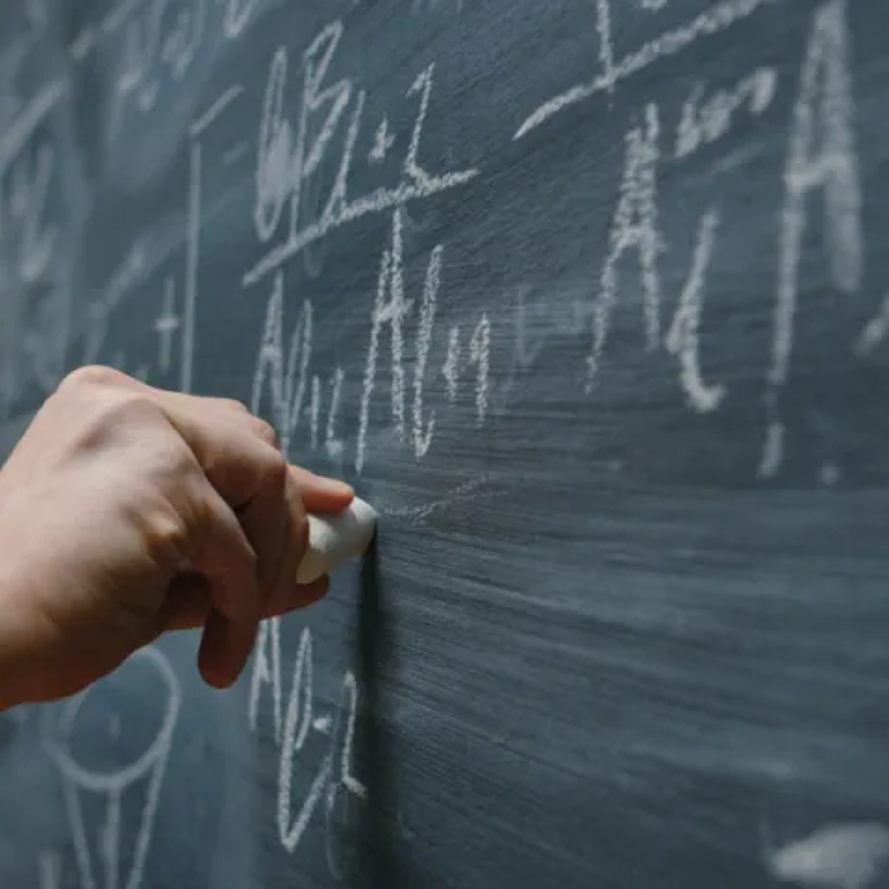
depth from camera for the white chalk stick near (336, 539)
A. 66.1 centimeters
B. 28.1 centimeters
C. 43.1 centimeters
C
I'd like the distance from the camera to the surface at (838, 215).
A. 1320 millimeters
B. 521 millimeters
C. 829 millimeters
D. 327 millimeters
D
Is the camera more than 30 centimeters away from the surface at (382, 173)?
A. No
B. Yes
B
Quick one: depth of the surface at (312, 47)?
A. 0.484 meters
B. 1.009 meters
A
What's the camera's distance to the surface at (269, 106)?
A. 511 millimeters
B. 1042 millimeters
A
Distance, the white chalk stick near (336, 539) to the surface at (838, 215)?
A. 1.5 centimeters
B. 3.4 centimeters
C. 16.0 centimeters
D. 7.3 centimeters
C
